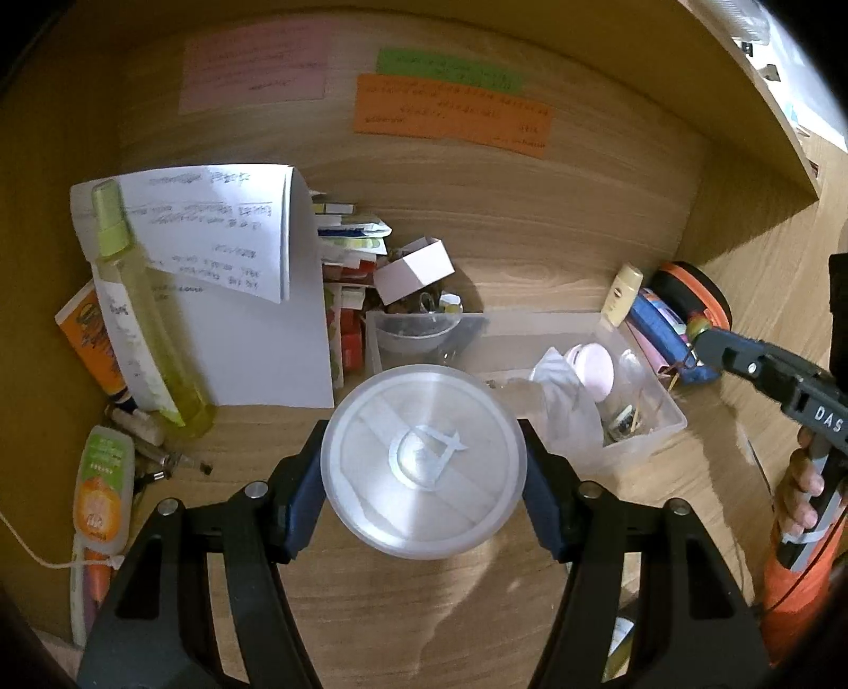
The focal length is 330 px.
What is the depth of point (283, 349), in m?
0.23
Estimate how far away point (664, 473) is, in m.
0.25
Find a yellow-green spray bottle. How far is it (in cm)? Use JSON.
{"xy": [143, 339], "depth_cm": 15.7}
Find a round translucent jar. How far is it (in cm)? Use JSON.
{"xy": [424, 461], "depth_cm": 9.1}
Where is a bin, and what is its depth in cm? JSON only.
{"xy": [530, 321], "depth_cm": 30.3}
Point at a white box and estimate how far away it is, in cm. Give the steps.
Position in the image: (416, 268)
Edges: (374, 287), (446, 251)
Apparent span = sqrt((446 - 374)^2 + (287 - 251)^2) = 80 px
Actual span ≈ 7.1 cm
Depth = focal length * actual span / apparent span = 330 * 7.1 / 80 = 29.3 cm
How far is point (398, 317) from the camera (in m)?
0.27
